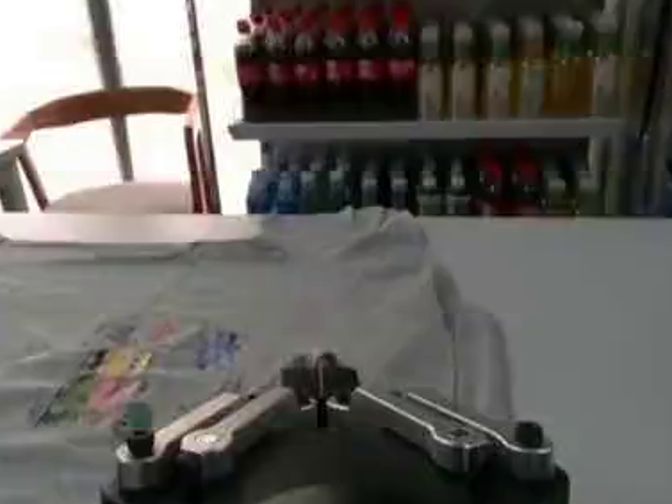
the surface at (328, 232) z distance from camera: 0.672 meters
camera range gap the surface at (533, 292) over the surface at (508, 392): 0.121 meters
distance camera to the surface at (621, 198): 1.382 meters
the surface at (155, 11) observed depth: 1.971 meters
